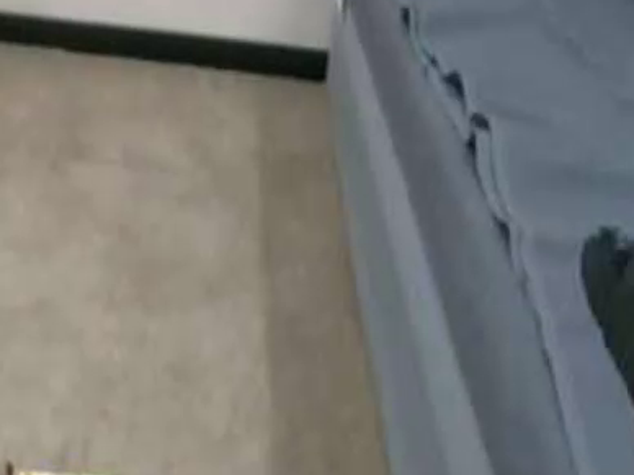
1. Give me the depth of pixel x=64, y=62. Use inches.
57.3 in
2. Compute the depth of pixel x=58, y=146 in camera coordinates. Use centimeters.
123.5 cm
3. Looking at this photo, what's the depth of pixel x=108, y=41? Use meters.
1.502 m
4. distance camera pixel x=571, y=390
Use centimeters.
46.8 cm
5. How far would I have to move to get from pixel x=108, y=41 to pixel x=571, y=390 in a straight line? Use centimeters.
121.9 cm
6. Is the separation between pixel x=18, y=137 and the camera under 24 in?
no
